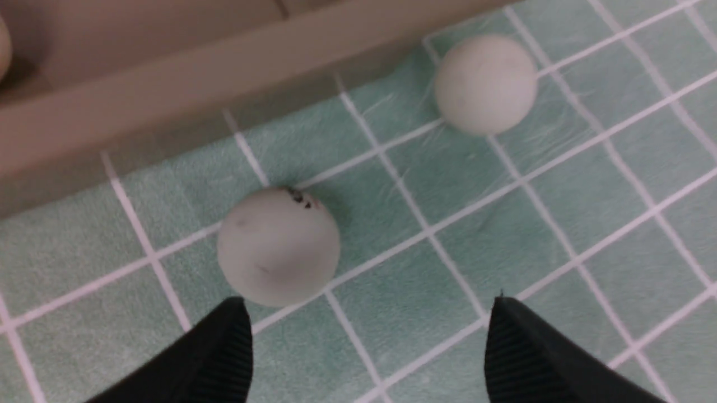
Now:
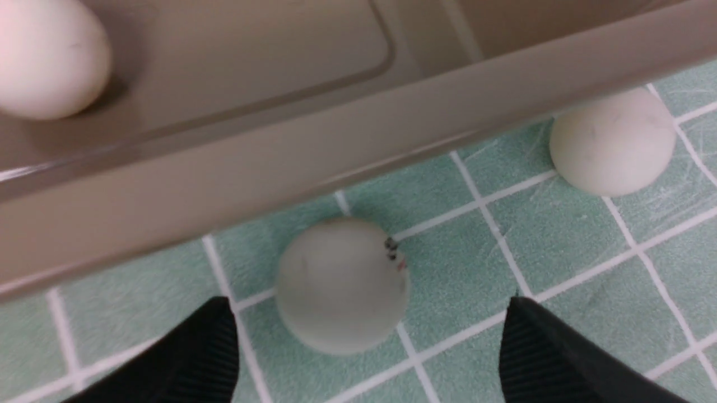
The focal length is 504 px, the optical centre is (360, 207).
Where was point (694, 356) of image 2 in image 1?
[575, 268]
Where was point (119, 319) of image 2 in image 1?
[45, 273]
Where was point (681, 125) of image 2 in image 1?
[559, 69]
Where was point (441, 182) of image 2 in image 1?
[342, 134]
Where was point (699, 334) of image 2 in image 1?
[579, 249]
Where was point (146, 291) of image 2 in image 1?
[70, 247]
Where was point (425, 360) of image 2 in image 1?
[334, 287]
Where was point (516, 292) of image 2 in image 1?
[414, 224]
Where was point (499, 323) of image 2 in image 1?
[400, 252]
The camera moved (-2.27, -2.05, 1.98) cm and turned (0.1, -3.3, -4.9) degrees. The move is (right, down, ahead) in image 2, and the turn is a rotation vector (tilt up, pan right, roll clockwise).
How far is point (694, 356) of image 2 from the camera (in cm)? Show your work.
Match in image 1: (575, 268)
Lens distortion: small
Corrected for the turn = (575, 268) rotated by (-0.1, 3.3, 4.9) degrees = (604, 290)
Parallax in x = 604 − 694 = -90 px
Pixels from centre = 604 − 360 = 244 px
Depth = (focal length × move right − pixels from centre × move ahead) ÷ parallax = (504 × (-2.27) − 244 × 1.98) ÷ (-90) = (-1144.08 − 483.12) ÷ (-90) = -1627.2 ÷ (-90) = 18.1 cm
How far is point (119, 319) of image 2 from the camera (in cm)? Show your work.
Match in image 1: (45, 273)
Lens distortion: small
Corrected for the turn = (45, 273) rotated by (-0.1, 3.3, 4.9) degrees = (80, 247)
Parallax in y = 247 − 319 = -72 px
Pixels from centre = 247 − 207 = 40 px
Depth = (focal length × move down − pixels from centre × move ahead) ÷ parallax = (504 × (-2.05) − 40 × 1.98) ÷ (-72) = (-1033.2 − 79.2) ÷ (-72) = -1112.4 ÷ (-72) = 15.5 cm
